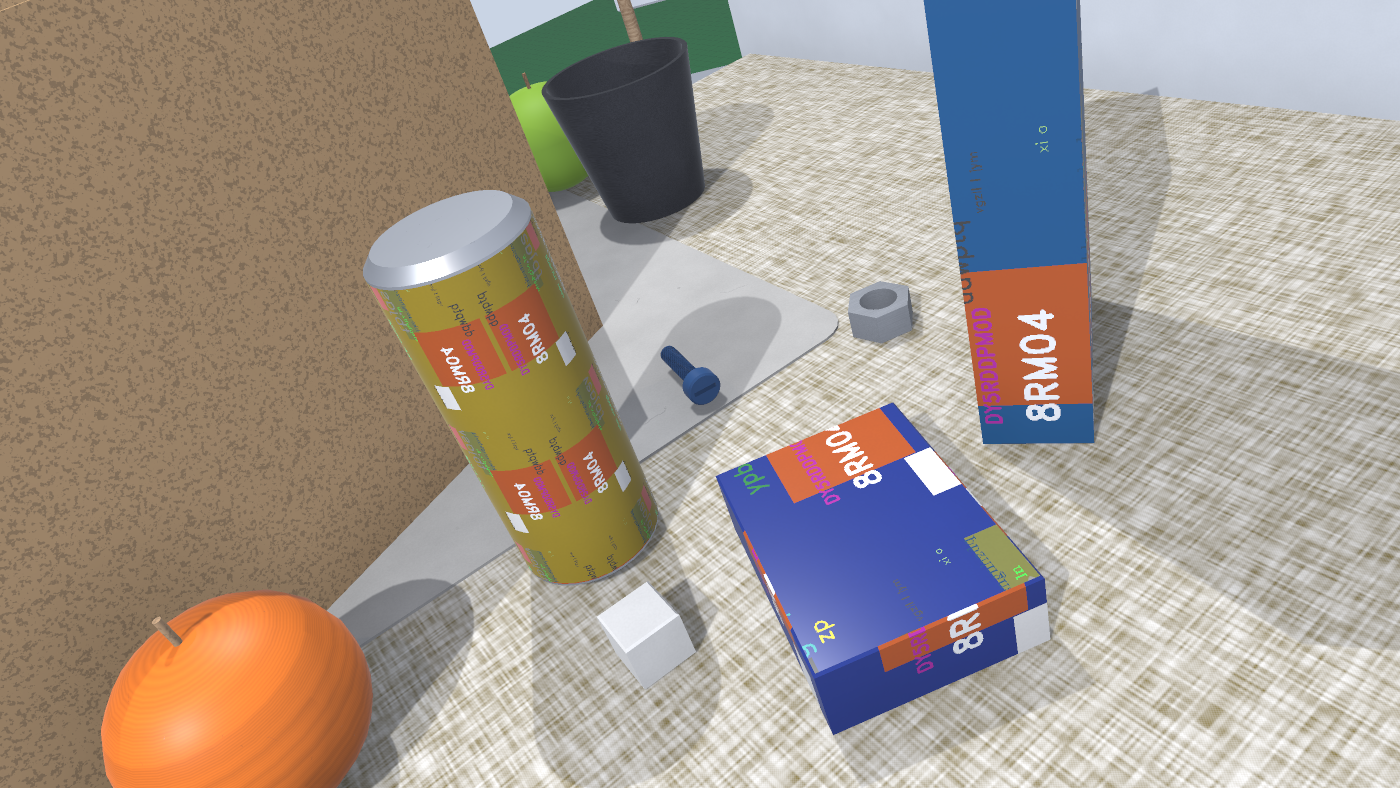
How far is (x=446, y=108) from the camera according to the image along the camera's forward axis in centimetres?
37.8

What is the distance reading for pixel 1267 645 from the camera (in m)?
0.24

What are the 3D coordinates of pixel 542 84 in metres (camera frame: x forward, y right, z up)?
(0.615, -0.106, 0.208)

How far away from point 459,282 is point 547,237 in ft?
0.61

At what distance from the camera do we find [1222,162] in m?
0.43

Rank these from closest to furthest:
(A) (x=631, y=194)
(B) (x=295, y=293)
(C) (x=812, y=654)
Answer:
(C) (x=812, y=654), (B) (x=295, y=293), (A) (x=631, y=194)

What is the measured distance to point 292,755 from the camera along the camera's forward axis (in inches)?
9.99

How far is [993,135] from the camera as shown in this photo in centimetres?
25.8

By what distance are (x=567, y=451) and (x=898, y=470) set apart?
0.11 metres

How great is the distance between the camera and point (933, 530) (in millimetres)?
268

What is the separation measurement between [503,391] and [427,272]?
4.3 cm

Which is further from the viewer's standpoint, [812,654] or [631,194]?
[631,194]

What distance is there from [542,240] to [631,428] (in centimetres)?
13.6

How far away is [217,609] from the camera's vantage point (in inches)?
10.64

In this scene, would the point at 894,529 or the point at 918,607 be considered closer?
the point at 918,607

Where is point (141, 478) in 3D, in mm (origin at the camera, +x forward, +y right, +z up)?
(295, -180, -27)

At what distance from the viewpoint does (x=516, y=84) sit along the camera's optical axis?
4197mm
